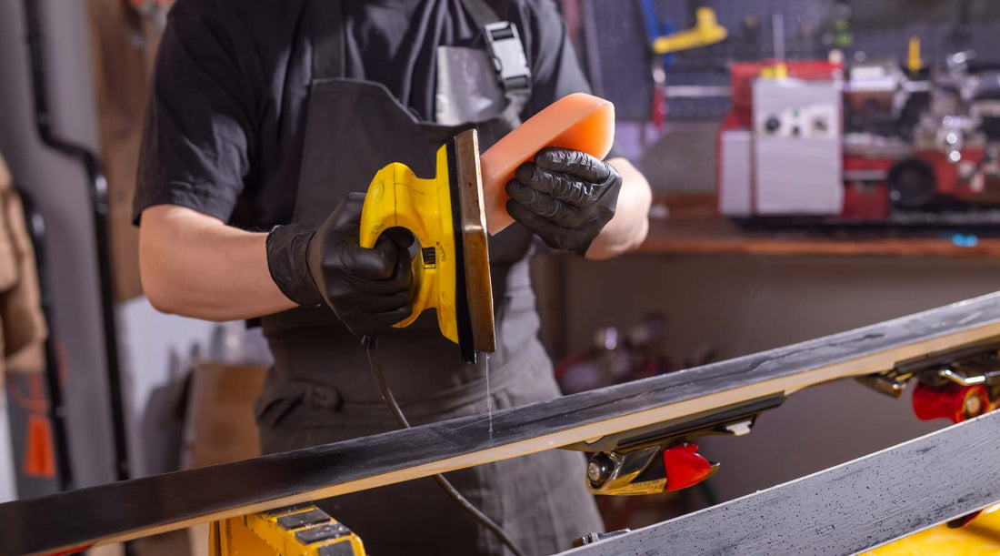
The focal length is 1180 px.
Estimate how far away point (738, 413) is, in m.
1.143
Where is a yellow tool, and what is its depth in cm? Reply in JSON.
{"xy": [442, 239], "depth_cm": 93.7}
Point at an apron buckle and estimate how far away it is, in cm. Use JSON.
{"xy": [508, 56], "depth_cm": 127.6}
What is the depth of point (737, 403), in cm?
114.2
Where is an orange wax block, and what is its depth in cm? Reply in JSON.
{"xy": [541, 135], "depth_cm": 97.6}
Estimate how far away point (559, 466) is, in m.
1.411
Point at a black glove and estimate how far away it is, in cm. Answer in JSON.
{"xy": [345, 268], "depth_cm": 96.6}
